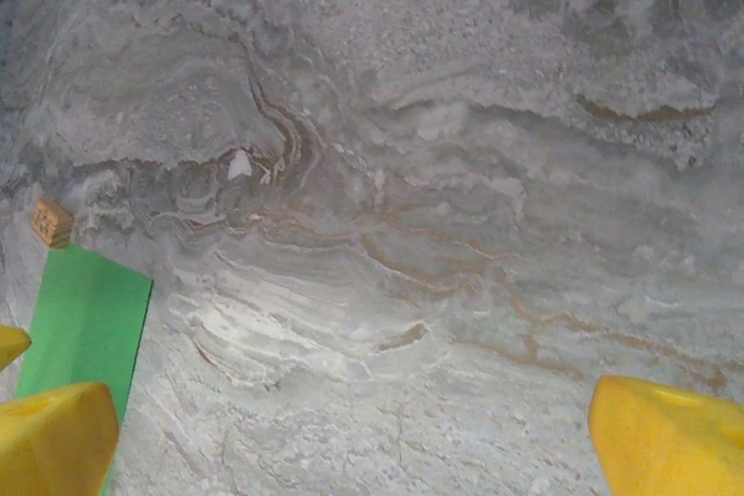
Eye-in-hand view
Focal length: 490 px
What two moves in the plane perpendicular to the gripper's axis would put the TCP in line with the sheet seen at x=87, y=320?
0.21 metres to the left / 0.16 metres down
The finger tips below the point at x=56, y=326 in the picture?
yes
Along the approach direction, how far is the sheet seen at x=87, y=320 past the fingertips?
0.24 metres
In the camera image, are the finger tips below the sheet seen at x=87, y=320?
yes
